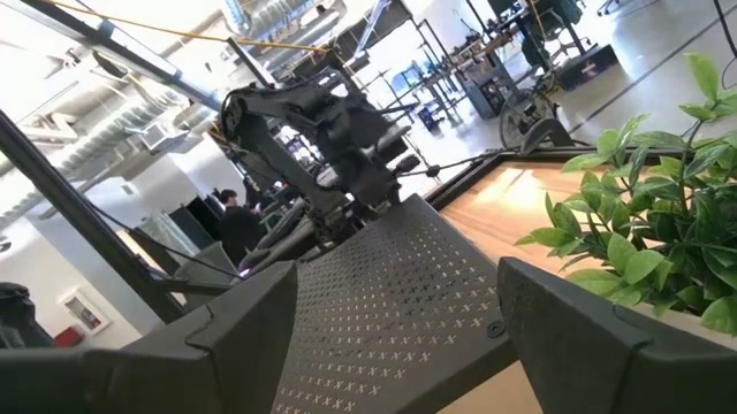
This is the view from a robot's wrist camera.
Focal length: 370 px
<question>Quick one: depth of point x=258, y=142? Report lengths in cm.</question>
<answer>It's roughly 72.3 cm from the lens.</answer>
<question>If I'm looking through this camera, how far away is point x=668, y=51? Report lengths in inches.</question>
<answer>Looks like 123.9 in.</answer>
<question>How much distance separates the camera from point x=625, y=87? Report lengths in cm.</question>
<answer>Its depth is about 306.9 cm.</answer>
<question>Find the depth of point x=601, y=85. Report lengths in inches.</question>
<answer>The depth is 137.7 in.</answer>
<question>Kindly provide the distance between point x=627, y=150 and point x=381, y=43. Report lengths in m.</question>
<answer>Approximately 4.859 m.</answer>
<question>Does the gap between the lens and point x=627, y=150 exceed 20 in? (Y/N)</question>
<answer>N.</answer>
